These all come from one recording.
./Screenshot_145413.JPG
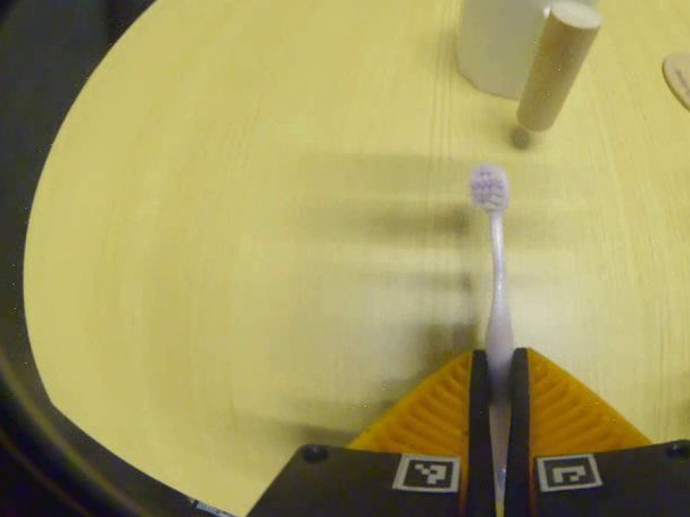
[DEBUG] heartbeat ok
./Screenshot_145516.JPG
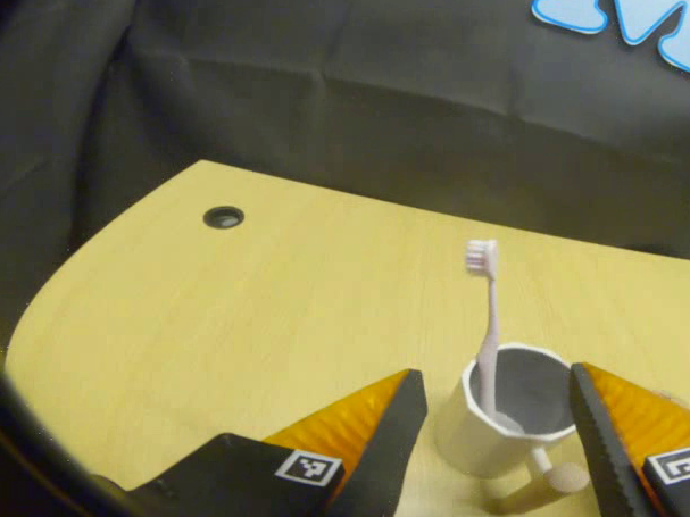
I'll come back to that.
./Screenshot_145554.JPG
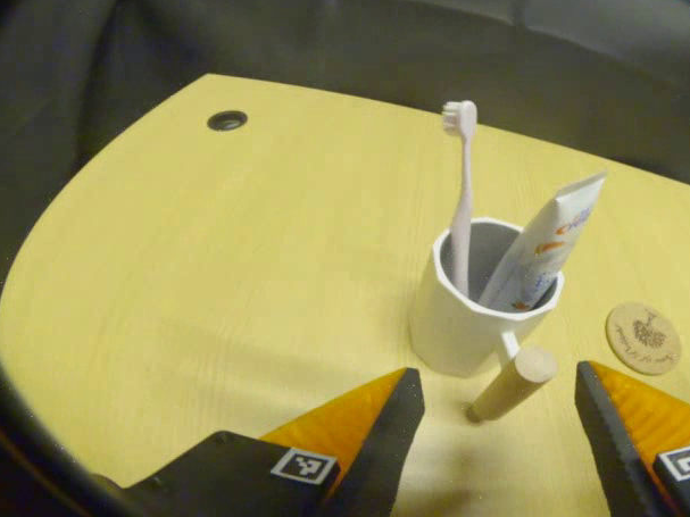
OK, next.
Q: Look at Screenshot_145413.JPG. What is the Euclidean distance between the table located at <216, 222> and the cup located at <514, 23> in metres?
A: 0.210m
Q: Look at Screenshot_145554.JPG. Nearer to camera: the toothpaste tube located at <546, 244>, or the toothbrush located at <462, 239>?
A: the toothpaste tube
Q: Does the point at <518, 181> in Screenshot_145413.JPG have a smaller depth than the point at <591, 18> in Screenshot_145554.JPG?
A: yes
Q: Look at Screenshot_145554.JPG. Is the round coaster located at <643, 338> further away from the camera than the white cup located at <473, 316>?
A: yes
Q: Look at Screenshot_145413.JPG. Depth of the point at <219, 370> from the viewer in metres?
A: 0.194m
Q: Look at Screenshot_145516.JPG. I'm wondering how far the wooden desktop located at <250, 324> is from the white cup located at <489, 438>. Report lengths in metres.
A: 0.240m
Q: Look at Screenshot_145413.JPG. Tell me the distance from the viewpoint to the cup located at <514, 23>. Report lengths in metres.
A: 0.134m
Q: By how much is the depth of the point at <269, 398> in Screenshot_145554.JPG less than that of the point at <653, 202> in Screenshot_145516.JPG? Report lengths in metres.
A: 0.223m
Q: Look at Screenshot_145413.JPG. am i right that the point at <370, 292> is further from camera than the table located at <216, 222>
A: no
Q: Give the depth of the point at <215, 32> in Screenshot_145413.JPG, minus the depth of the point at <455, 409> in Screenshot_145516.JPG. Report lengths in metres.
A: 0.067m
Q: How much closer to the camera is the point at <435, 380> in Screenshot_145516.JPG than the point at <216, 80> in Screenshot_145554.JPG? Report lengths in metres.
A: 0.283m
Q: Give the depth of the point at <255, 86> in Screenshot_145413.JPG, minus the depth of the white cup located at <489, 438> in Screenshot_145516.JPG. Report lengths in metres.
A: 0.056m
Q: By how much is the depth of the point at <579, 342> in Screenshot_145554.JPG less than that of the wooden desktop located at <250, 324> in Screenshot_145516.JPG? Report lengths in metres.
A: 0.081m
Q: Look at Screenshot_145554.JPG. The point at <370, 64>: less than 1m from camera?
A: yes
